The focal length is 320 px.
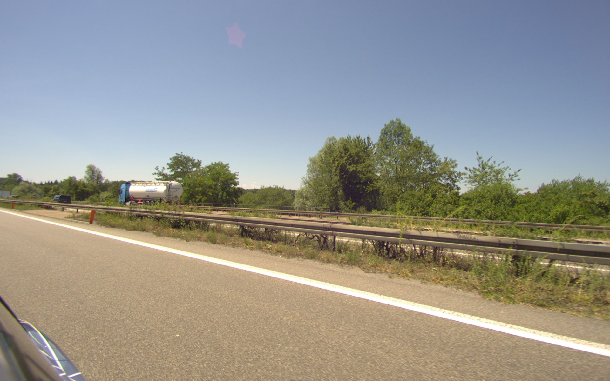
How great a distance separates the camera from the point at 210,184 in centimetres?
5040

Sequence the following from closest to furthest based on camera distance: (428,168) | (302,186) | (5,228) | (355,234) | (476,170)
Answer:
(355,234) → (5,228) → (476,170) → (428,168) → (302,186)

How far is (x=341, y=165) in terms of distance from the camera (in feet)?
113

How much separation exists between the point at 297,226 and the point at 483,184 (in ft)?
95.8

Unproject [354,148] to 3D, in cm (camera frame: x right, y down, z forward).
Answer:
(643, -482, 3790)

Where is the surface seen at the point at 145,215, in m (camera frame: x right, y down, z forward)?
(-7.66, 1.24, 15.68)

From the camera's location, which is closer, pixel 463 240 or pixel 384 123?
pixel 463 240

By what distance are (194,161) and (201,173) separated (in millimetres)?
7719

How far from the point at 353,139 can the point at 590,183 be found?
76.8 ft

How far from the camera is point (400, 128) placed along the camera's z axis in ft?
113

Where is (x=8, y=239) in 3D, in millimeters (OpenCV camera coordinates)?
(-9490, 1582, 10316)

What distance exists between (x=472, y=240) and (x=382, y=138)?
30.8m

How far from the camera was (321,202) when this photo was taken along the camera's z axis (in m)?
41.5

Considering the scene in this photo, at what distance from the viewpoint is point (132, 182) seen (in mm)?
46092

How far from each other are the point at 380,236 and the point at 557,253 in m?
3.16

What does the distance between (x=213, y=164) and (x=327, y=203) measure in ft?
93.3

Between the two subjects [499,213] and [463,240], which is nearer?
[463,240]

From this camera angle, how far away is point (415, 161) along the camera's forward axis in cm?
3796

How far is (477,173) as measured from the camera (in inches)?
1359

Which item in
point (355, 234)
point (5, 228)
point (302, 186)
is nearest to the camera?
point (355, 234)

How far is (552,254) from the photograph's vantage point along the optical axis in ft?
17.2

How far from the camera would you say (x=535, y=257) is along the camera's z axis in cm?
518

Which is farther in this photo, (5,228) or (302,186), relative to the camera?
(302,186)
